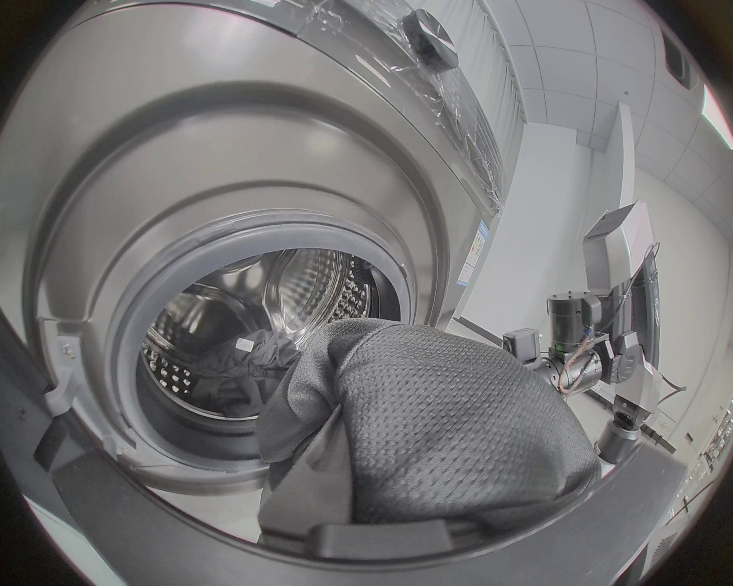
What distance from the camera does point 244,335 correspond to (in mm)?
348

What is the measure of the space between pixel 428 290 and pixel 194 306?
428 millimetres

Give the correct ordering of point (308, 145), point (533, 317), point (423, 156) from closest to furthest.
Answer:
point (308, 145)
point (423, 156)
point (533, 317)

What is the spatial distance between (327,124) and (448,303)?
0.297m

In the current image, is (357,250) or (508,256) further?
(508,256)

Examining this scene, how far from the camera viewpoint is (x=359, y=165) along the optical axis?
122mm

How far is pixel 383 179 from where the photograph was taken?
0.453 feet

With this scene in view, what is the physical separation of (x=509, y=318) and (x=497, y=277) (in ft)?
1.750

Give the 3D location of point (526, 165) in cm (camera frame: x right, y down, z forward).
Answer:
(200.7, -159.4, 176.9)

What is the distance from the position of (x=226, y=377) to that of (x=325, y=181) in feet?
1.148

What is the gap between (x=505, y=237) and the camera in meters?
2.047

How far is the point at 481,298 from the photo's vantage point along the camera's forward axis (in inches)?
89.24

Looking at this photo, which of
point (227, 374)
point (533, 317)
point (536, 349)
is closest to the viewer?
point (536, 349)

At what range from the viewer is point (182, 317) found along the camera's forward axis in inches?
12.08

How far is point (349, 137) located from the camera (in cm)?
10.6

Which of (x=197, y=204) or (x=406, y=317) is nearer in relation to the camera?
(x=197, y=204)

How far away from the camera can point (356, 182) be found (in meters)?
0.128

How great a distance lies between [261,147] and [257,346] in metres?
0.360

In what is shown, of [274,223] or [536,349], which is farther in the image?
[536,349]

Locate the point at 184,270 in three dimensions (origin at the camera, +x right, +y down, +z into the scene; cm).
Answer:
(-9.3, -1.2, 8.0)

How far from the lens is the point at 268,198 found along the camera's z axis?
9.9 cm

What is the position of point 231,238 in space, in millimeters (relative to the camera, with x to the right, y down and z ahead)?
(-71, -29, 91)

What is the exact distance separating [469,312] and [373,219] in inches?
101.95
